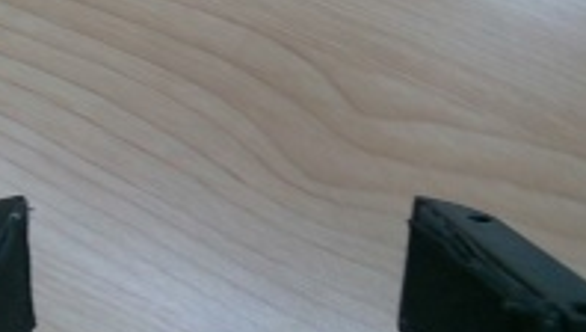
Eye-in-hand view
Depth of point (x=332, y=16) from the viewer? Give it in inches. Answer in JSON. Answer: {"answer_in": 7.8}
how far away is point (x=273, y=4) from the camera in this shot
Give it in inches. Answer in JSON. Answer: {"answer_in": 7.8}
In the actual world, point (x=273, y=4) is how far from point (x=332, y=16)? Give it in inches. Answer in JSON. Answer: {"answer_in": 0.7}
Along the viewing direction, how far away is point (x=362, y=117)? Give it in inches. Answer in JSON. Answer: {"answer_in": 7.1}
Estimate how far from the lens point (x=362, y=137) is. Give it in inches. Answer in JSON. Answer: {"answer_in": 6.9}
